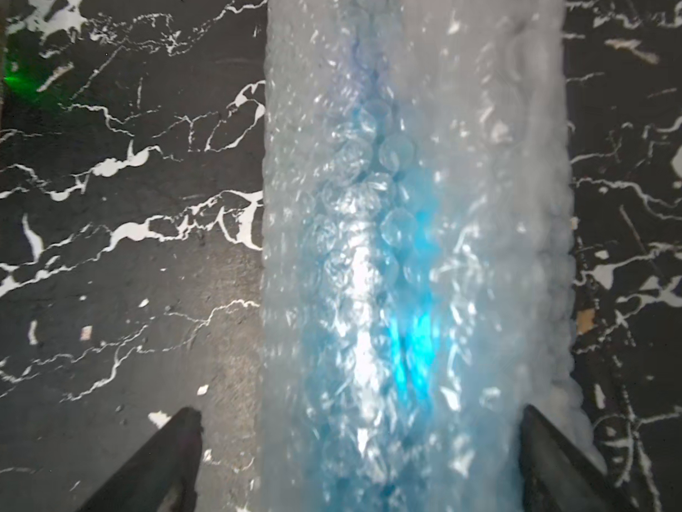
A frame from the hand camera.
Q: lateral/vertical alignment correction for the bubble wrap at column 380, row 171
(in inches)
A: I'd say 0.2 inches to the right and 2.1 inches up.
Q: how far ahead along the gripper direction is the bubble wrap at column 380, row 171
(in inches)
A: It's 1.2 inches.
